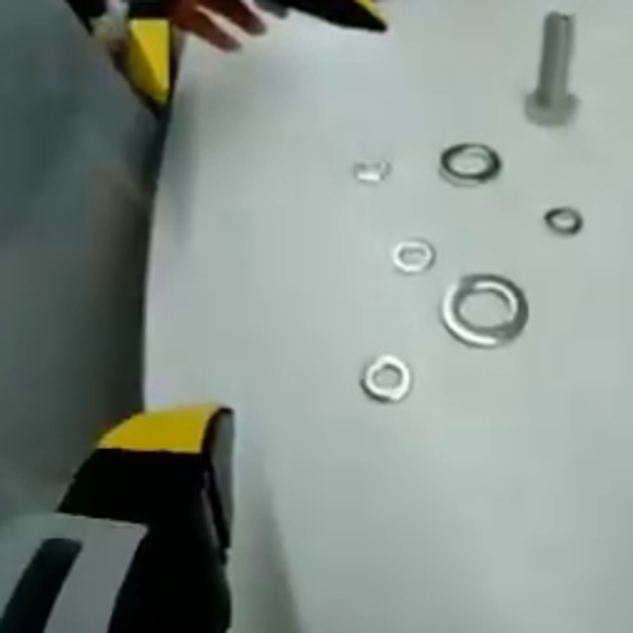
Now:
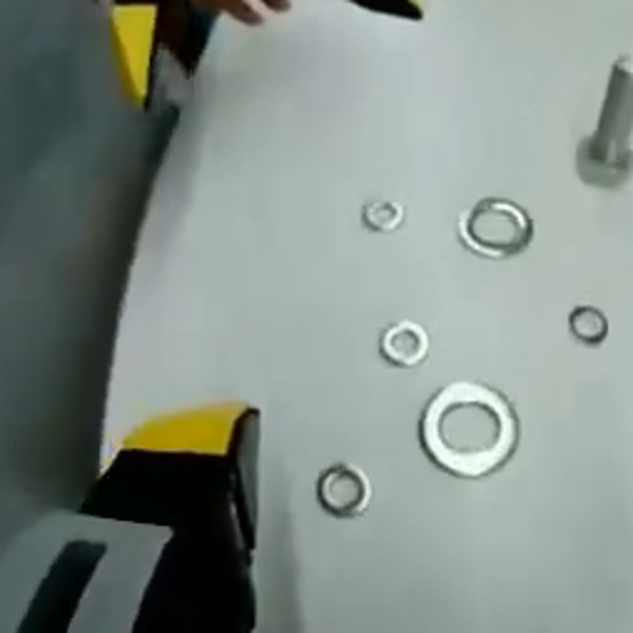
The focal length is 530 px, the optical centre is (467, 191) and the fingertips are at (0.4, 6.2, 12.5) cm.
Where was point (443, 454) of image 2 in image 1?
[465, 333]
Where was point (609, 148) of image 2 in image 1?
[553, 90]
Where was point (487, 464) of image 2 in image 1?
[505, 333]
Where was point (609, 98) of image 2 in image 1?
[545, 46]
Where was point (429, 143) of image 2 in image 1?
[400, 114]
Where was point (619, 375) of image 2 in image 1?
[600, 260]
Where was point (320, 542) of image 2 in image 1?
[348, 453]
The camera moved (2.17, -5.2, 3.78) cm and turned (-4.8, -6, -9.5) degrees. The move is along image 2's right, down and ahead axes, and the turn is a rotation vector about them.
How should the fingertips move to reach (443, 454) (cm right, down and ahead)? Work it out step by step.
Match in image 1: (465, 333)
Lens distortion: too large to triangulate
Depth ≈ 16.9 cm
Right of the camera ≈ -0.9 cm
Down from the camera ≈ 9.2 cm
From the fingertips = (right, down, depth) − fingertips = (-0.9, 9.2, 16.9) − (0.4, 6.2, 12.5) = (-1.3, 3.0, 4.4) cm
Is that point where the fingertips would close? no
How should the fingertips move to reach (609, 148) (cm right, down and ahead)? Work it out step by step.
Match in image 1: (553, 90)
Lens distortion: small
Corrected for the turn = (553, 90) rotated by (4.8, 6, 9.5) degrees = (633, 61)
Parallax in y = 61 − 148 = -87 px
Pixels from centre = 61 − 191 = -130 px
Depth = (focal length × move down − pixels from centre × move ahead) ÷ parallax = (530 × (-5.2) − (-130) × 3.78) ÷ (-87) = (-2756 − (-491.4)) ÷ (-87) = -2264.6 ÷ (-87) = 26.0 cm
Right of the camera ≈ 7.2 cm
Down from the camera ≈ -2.2 cm
From the fingertips = (right, down, depth) − fingertips = (7.2, -2.2, 26.0) − (0.4, 6.2, 12.5) = (6.8, -8.4, 13.5) cm
Is that point where the fingertips would close? no
